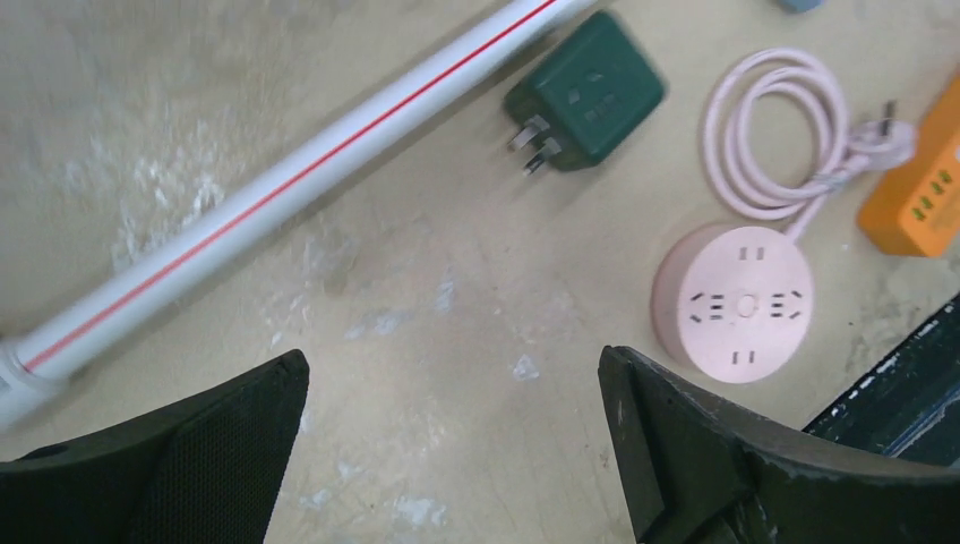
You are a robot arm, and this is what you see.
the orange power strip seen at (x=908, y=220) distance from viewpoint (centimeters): 32
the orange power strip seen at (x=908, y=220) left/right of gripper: right
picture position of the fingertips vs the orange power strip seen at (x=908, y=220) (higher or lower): lower
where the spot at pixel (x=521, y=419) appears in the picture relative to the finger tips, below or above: below
